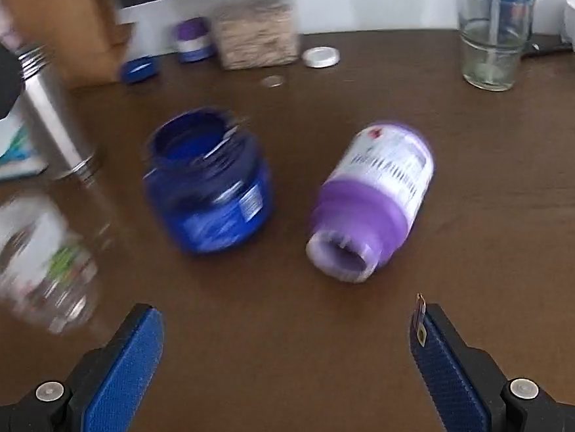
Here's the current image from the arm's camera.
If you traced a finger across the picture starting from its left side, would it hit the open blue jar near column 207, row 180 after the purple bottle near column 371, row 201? no
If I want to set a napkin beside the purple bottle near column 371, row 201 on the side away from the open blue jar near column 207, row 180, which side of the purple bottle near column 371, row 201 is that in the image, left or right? right
